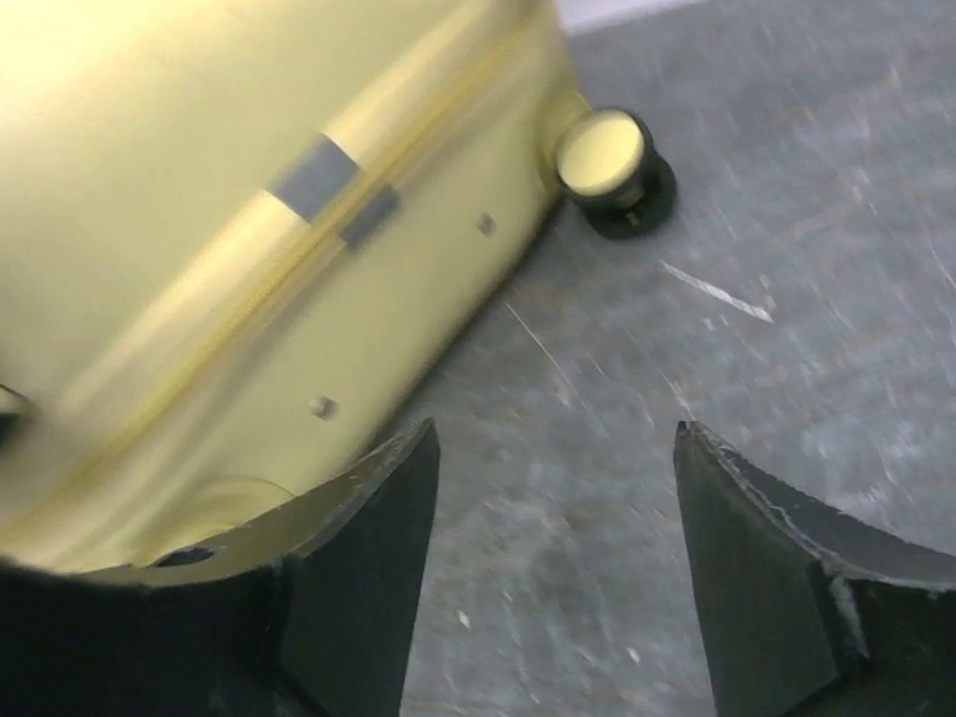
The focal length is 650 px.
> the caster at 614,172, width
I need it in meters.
0.048 meters
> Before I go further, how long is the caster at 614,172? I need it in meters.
0.070 meters
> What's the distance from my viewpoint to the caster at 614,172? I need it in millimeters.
327 millimeters
